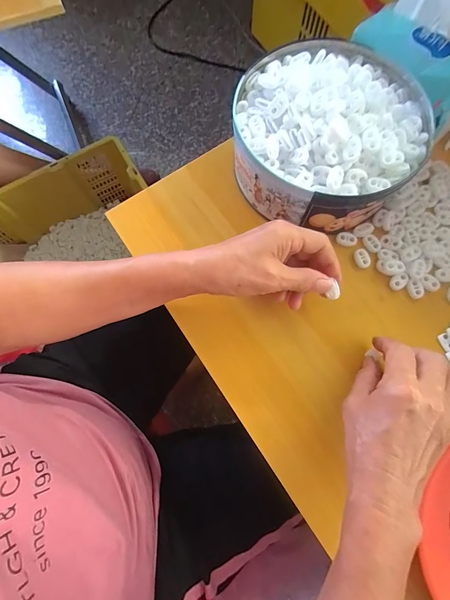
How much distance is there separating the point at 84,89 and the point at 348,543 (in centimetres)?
131.1

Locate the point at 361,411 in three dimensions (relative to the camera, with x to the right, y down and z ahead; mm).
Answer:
(111, 91, 256)

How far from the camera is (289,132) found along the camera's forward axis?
0.31 meters

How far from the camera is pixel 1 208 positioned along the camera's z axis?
721 millimetres

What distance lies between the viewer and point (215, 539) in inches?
16.01

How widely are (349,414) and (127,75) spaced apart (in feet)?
4.02

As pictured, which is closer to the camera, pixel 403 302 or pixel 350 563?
pixel 350 563

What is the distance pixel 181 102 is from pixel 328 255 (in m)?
0.98

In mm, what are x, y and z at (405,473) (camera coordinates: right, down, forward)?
(132, 126, 229)

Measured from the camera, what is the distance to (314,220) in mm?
326

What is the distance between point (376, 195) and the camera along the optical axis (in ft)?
0.97

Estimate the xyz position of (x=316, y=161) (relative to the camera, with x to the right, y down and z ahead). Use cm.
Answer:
(8.7, -13.3, 30.1)

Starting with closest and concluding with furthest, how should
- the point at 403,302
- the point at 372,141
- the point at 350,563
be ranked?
the point at 350,563 < the point at 372,141 < the point at 403,302

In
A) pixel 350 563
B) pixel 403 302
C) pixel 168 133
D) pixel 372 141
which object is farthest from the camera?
pixel 168 133

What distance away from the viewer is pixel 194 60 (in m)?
1.07

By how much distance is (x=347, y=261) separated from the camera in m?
0.35

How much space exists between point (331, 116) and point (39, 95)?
1085mm

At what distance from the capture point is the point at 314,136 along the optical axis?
0.965 feet

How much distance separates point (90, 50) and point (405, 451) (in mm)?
1412

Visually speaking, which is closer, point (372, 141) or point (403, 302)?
point (372, 141)

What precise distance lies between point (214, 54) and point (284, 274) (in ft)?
3.87

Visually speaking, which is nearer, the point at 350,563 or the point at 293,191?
the point at 350,563

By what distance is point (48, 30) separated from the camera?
1068mm
